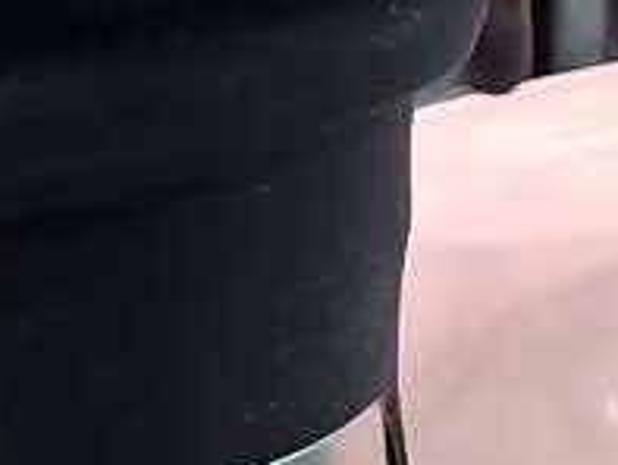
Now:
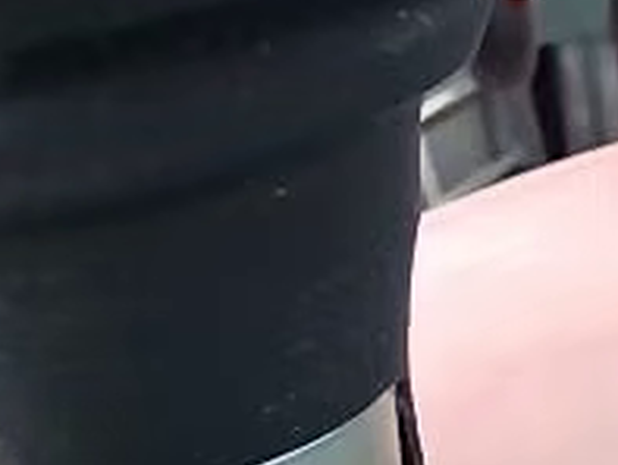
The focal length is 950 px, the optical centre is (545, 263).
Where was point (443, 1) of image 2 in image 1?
on the gripper
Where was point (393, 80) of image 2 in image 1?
on the gripper
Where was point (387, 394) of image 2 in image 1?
on the gripper
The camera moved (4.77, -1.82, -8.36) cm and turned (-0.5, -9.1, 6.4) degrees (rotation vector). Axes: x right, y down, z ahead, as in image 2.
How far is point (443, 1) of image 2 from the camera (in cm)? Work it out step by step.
Same point in image 1: it moves with the camera, so can't triangulate
Depth ≈ 5.5 cm
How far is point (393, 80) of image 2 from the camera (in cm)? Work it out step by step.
Same point in image 1: it moves with the camera, so can't triangulate
Depth ≈ 5.4 cm
